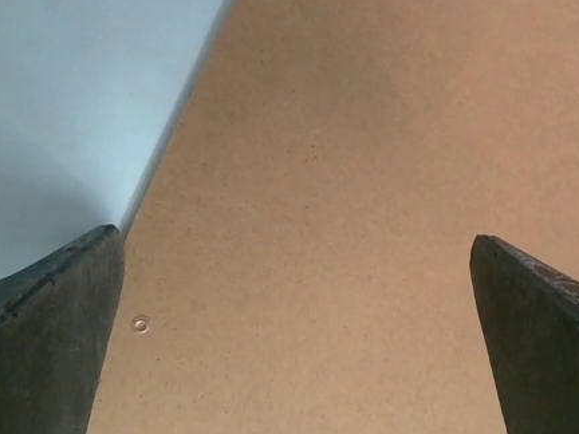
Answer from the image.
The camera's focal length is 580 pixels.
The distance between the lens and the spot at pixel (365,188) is 186 mm.
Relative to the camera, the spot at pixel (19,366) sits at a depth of 93 mm.
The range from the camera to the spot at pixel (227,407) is 183 mm.
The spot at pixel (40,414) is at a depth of 101 mm.
